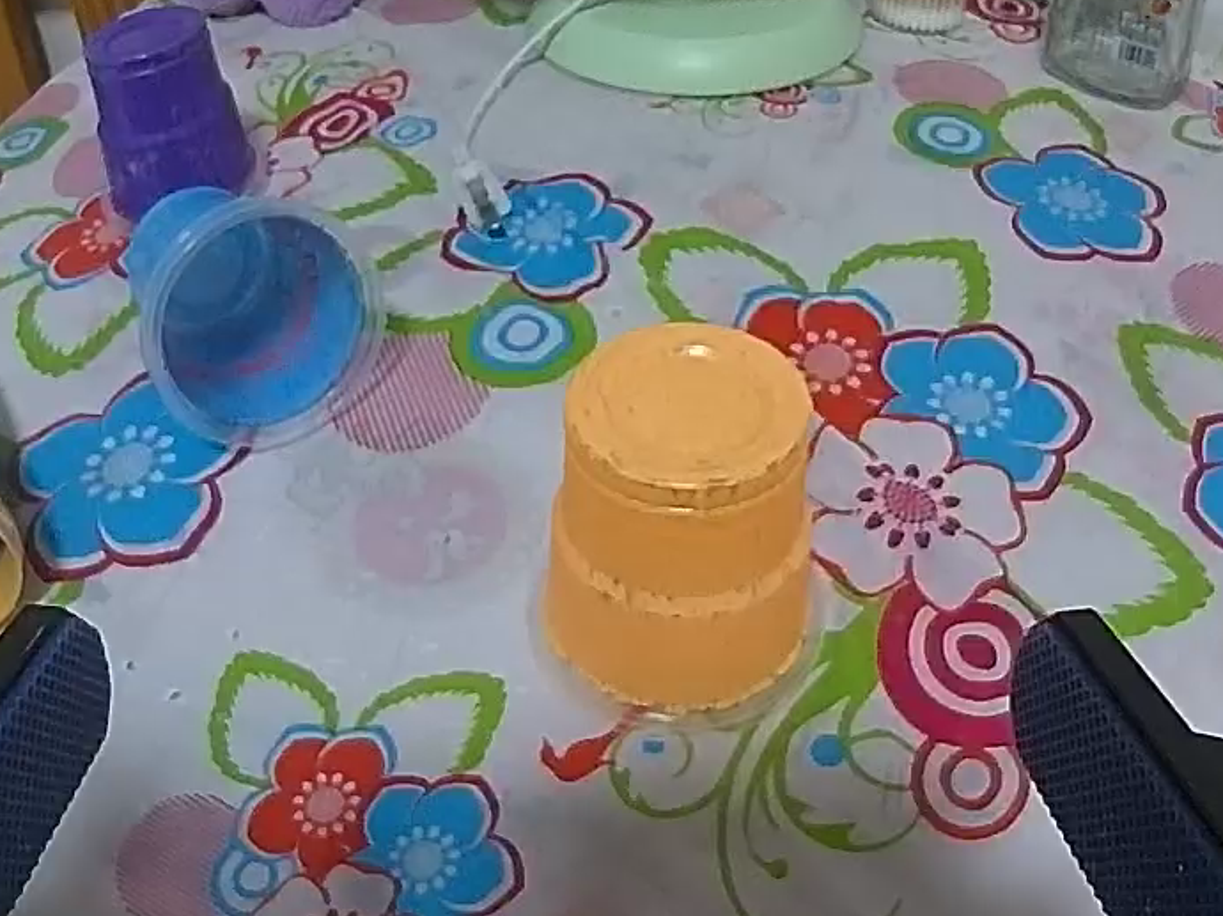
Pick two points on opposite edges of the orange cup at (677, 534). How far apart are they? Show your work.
Physical size ≈ 9.3 cm
Edge pixels: (674, 715), (682, 323)
Size in pixels = √((682 − 674)² + (715 − 323)²) = 392 px
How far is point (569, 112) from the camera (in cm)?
49.9
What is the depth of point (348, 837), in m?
0.232
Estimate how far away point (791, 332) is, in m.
0.366
